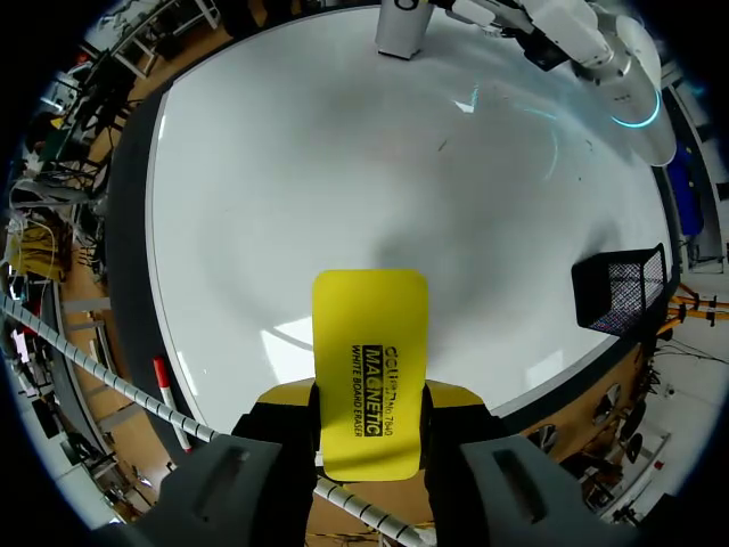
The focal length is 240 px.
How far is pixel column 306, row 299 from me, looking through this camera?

19.2 centimeters

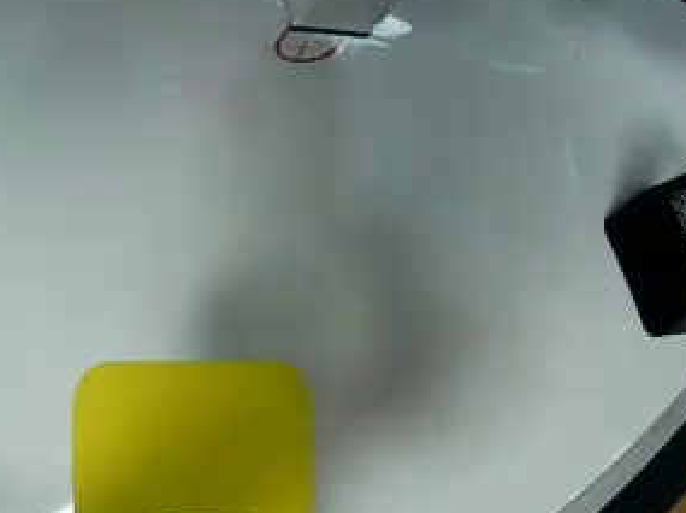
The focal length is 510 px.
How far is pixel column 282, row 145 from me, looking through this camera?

22.2 centimeters

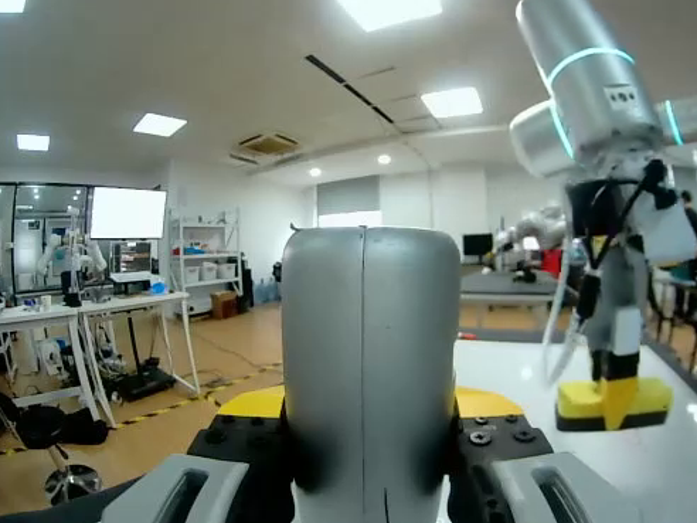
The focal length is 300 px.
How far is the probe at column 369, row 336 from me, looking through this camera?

7.0 centimeters

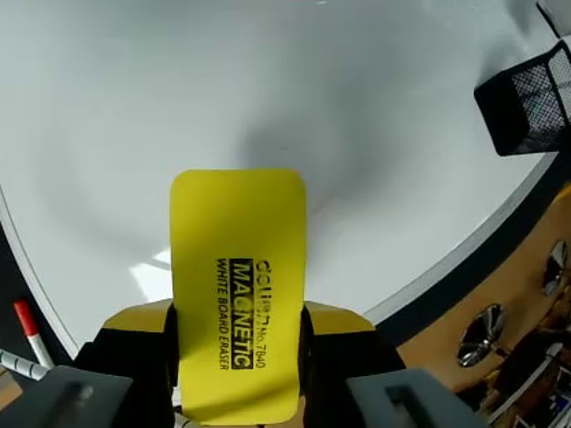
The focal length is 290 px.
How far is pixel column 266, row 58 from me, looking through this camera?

19.0 centimeters

